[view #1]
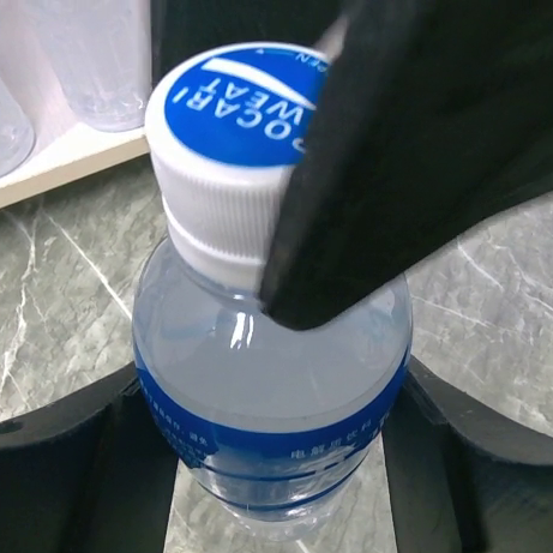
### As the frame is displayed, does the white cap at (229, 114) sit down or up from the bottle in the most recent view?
Up.

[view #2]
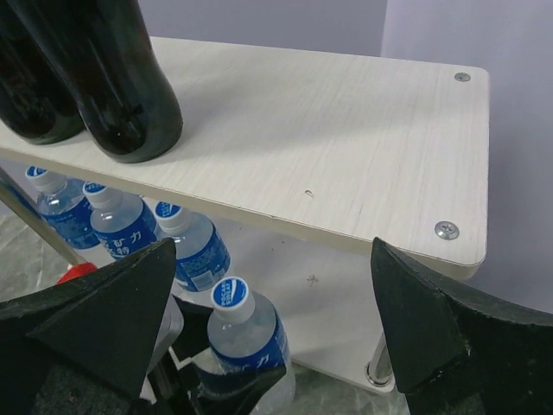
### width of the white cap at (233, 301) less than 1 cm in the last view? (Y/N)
N.

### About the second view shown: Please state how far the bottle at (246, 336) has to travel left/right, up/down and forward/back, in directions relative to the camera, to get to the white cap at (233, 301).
0.8 cm to the left, 3.0 cm up, 1.4 cm back.

